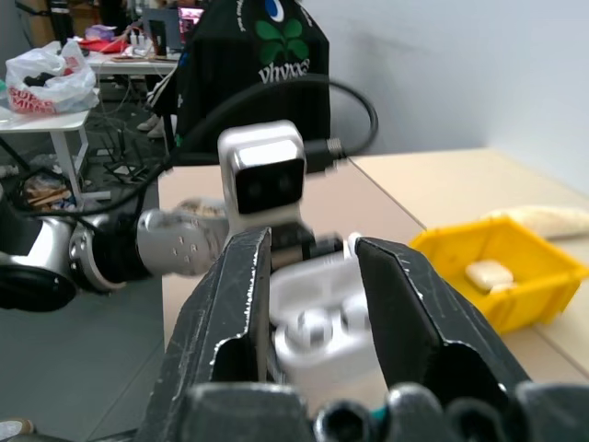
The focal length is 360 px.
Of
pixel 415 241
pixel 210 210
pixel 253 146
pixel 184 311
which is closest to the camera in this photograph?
pixel 184 311

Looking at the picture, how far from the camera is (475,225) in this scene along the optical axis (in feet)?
1.35

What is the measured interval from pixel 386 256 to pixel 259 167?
11.7 cm

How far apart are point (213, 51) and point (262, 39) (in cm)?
14.4

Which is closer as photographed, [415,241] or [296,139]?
[296,139]

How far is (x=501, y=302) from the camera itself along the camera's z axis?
314mm

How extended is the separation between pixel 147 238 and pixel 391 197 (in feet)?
1.46

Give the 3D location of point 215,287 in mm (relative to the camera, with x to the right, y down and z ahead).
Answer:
(-14, 12, 67)

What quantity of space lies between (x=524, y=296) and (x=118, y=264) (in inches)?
13.90

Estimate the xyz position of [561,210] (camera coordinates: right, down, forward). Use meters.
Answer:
(0.407, -0.014, 0.543)

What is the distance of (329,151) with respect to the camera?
22.0 cm

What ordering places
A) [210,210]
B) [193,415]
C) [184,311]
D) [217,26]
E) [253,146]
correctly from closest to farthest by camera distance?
[193,415], [184,311], [253,146], [210,210], [217,26]

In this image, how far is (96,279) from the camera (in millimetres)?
297

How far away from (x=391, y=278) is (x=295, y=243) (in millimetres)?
130

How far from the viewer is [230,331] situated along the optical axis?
0.06m

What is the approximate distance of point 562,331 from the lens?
15.01 inches

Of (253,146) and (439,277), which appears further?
(253,146)

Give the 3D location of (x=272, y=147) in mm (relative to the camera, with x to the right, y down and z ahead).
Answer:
(-9, -37, 189)

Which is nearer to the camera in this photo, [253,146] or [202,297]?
[202,297]

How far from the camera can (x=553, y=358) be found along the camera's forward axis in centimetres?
35.1

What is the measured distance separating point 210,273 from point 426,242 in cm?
35.5

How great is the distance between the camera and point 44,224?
0.29m

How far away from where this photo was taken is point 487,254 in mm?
442
